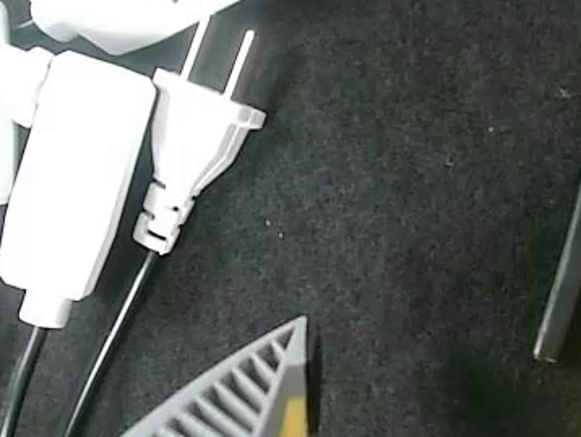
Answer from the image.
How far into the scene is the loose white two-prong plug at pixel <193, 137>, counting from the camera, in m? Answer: The loose white two-prong plug at pixel <193, 137> sits about 0.164 m away.
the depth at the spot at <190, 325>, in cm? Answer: The depth is 17.2 cm.
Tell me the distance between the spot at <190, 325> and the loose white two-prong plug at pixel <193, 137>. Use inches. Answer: About 1.7 in apart.
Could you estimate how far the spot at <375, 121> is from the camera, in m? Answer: Looks like 0.158 m.
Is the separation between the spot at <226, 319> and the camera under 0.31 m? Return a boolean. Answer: true
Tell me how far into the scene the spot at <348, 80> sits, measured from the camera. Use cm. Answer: About 16.2 cm from the camera.
